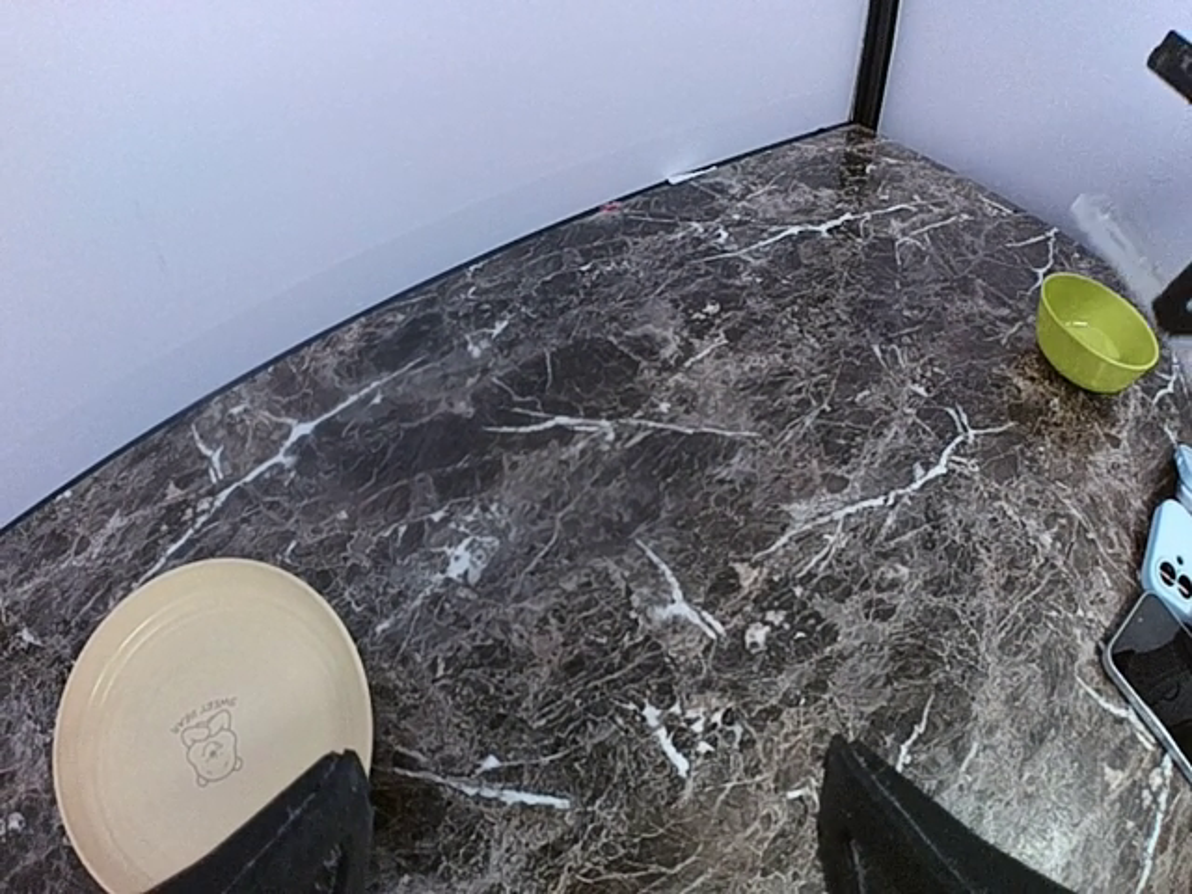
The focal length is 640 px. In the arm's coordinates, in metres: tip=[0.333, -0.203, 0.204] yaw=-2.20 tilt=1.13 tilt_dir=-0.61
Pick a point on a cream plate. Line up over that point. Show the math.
Cream plate: pixel (216, 680)
Spot straight below the gripper: (610, 865)
Offset right in the picture ≈ -0.208 m
Offset up in the picture ≈ 0.077 m
Picture right, in the arm's axes = (cos(yaw), sin(yaw)) = (cos(-2.20), sin(-2.20)) = (-0.589, -0.808)
Picture up, in the arm's axes = (-sin(yaw), cos(yaw)) = (0.808, -0.589)
Move = offset right * picture right + offset up * picture up = -0.208 * (-0.589, -0.808) + 0.077 * (0.808, -0.589) = (0.185, 0.123) m
Target = tip + move = (0.333, -0.203) + (0.185, 0.123) = (0.518, -0.080) m
Length of the move = sqrt(0.185^2 + 0.123^2) = 0.222 m
Lined up to begin with (within 0.02 m)? 0.222 >= 0.02, so no
